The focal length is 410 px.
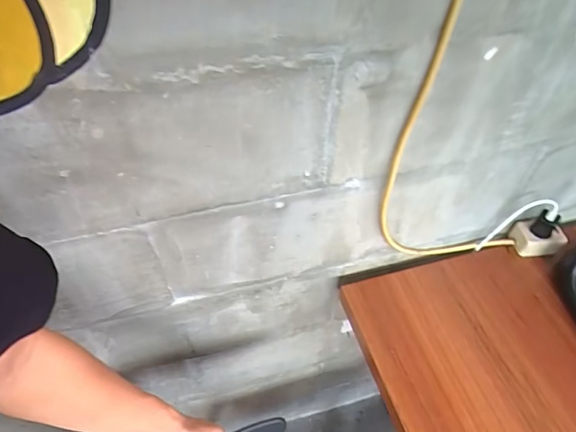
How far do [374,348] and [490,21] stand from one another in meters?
0.464

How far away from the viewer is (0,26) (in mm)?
317

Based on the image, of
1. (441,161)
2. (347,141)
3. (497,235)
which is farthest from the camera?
(497,235)

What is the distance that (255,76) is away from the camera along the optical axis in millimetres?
420

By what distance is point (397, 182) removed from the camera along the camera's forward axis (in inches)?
23.92

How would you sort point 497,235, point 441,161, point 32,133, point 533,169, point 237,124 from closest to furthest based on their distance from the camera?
1. point 32,133
2. point 237,124
3. point 441,161
4. point 533,169
5. point 497,235

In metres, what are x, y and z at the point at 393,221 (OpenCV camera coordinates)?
(0.174, 0.008, 0.668)

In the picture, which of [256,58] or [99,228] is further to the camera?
[99,228]

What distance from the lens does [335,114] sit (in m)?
0.487

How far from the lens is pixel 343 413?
1273 millimetres

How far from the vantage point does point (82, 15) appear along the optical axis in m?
0.326

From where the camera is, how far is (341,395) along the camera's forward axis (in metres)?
1.205

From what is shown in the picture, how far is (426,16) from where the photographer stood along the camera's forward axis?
17.41 inches

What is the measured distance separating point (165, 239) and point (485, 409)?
20.02 inches

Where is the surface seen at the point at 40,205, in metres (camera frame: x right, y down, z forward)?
(-0.273, -0.011, 0.447)

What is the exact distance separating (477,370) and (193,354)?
0.494 meters

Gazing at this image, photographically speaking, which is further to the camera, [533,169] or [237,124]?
[533,169]

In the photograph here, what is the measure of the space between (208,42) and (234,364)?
675 mm

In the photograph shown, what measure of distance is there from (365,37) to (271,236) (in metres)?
0.298

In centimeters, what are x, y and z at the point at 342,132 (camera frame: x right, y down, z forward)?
(6.9, -10.4, 50.9)

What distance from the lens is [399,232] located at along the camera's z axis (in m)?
0.698

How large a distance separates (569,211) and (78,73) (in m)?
0.912

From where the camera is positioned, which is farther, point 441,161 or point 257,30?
point 441,161
